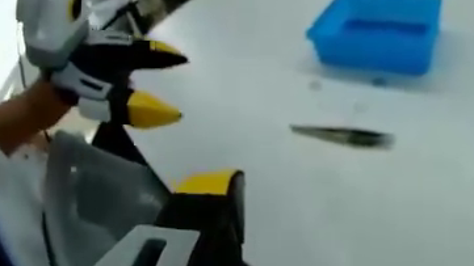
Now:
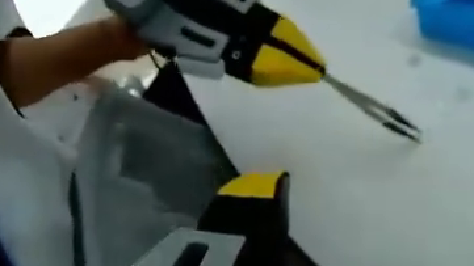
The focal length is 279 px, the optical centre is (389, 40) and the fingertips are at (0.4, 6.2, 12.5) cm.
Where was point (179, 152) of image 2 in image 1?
[126, 190]
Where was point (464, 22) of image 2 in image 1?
[356, 47]
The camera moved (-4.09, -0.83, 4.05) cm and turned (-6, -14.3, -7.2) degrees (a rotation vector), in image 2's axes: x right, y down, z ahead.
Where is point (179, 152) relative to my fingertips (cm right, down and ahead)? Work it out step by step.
Same point in image 1: (126, 190)
Lens distortion: too large to triangulate
Depth ≈ 22.5 cm
Right of the camera ≈ -23.3 cm
Down from the camera ≈ 12.5 cm
Offset = (right, down, depth) − fingertips = (-23.3, 12.5, 22.5) − (0.4, 6.2, 12.5) = (-23.7, 6.3, 10.0) cm
If I closed now, would that point be between the fingertips? no
